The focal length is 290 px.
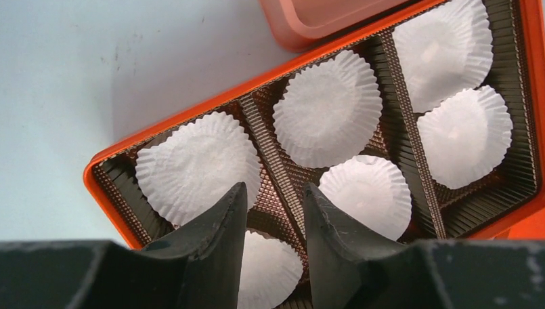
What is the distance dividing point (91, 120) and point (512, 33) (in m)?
0.323

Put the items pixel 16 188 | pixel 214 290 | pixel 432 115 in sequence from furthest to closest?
pixel 432 115 → pixel 16 188 → pixel 214 290

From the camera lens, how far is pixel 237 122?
209 mm

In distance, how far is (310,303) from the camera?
0.254 m

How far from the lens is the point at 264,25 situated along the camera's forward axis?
22.0 cm

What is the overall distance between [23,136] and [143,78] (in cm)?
9.4

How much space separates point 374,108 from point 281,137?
3.04 inches

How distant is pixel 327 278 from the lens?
0.244ft

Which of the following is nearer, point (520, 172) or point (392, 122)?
point (392, 122)

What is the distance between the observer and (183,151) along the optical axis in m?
0.220

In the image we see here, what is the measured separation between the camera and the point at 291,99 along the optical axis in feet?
0.739

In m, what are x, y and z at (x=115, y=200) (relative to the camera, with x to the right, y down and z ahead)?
(-0.097, 0.028, 0.181)

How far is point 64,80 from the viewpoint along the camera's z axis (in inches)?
8.09

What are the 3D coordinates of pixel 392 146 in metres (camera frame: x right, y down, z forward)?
(0.102, -0.007, 0.245)

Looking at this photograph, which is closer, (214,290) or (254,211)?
(214,290)

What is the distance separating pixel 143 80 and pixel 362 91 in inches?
6.55

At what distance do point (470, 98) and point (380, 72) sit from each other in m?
0.102

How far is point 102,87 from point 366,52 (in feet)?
0.632

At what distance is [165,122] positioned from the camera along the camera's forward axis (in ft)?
0.576

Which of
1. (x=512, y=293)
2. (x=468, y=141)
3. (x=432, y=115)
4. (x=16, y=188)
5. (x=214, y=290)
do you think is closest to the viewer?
(x=512, y=293)

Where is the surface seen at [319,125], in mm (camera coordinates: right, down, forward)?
(39, -24, 241)

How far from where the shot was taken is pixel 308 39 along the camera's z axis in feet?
0.640
